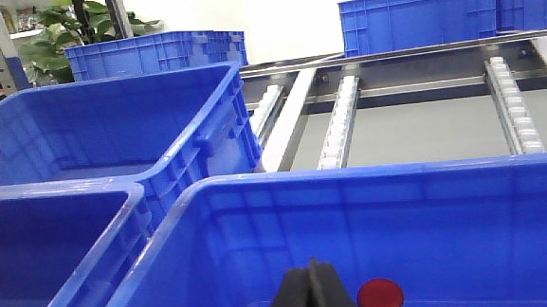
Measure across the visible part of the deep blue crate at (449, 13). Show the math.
Actual size ≈ 43.0 cm
Opposite edges: (342, 28), (495, 6)
Size in the image = √((495 - 342)² + (28 - 6)²) = 155 px
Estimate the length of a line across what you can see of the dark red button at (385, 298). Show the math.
Actual size ≈ 3.8 cm
Opposite edges: (357, 298), (403, 298)
Size in the image = 403 - 357 = 46 px
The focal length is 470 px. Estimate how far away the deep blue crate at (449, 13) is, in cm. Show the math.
Distance from the camera = focal length × actual size / size in the image = 470 × 43.0 / 155 = 130.4 cm
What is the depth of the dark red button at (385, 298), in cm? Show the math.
Distance from the camera = focal length × actual size / size in the image = 470 × 3.8 / 46 = 38.8 cm
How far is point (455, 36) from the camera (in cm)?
135.9
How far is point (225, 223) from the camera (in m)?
0.457
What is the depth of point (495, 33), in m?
1.340
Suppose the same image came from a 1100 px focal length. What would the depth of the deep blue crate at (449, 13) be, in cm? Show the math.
Distance from the camera = focal length × actual size / size in the image = 1100 × 43.0 / 155 = 305.2 cm
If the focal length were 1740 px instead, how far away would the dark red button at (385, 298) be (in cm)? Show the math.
Distance from the camera = focal length × actual size / size in the image = 1740 × 3.8 / 46 = 143.7 cm
